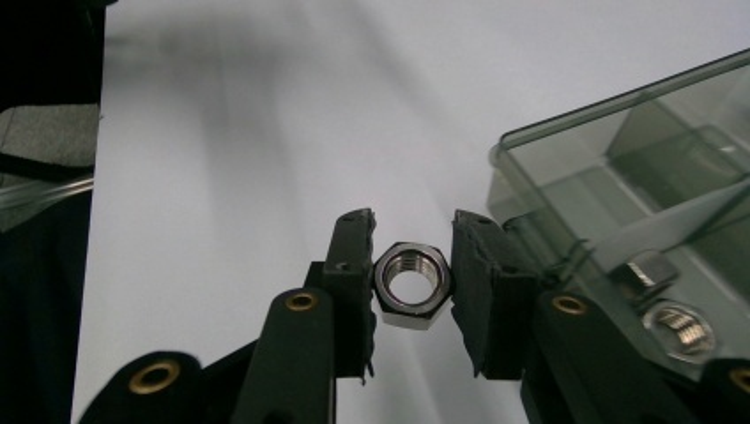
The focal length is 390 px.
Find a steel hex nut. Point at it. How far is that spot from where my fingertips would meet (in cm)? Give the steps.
Where the fingertips would meet: pixel (404, 234), depth: about 11.2 cm
Steel hex nut: pixel (409, 257), depth: about 9.3 cm
Ahead = object depth - fingertip depth = 9.3 - 11.2 = -1.9 cm
Right of the fingertips: about 0.0 cm
Down from the fingertips: about 0.4 cm
Total distance = sqrt(ahead^2 + right^2 + down^2) = sqrt((-1.9)^2 + 0.0^2 + 0.4^2) = 1.9 cm
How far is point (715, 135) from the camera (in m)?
0.183
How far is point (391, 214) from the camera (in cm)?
17.7
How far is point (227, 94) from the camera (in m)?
0.240
